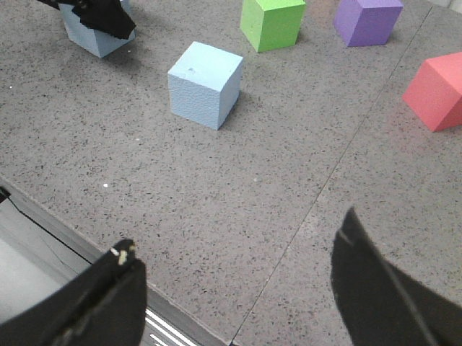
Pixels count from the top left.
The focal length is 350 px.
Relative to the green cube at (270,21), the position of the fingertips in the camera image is lower.
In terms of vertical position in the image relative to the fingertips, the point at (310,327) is further down.
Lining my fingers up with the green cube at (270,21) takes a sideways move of 0.05 m right.
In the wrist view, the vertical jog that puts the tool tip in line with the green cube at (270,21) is 0.08 m up.
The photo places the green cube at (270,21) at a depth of 0.46 m.
